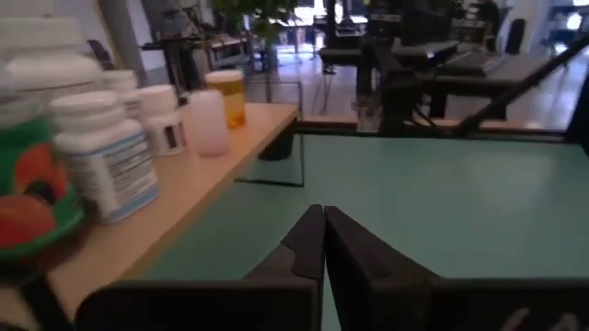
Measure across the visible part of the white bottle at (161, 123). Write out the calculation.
Real size ≈ 7.0 cm
Opposite edges: (153, 87), (169, 155)
Size in the image = sqrt((169 - 153)^2 + (155 - 87)^2) = 70 px
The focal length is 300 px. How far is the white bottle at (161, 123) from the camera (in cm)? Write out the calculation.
Distance from the camera = focal length * real size / size in the image = 300 * 7.0 / 70 = 30.0 cm
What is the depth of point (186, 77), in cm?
442.0
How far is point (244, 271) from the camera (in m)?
0.351
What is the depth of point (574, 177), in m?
0.493
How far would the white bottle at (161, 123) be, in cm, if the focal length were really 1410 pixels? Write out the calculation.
Distance from the camera = focal length * real size / size in the image = 1410 * 7.0 / 70 = 141.0 cm
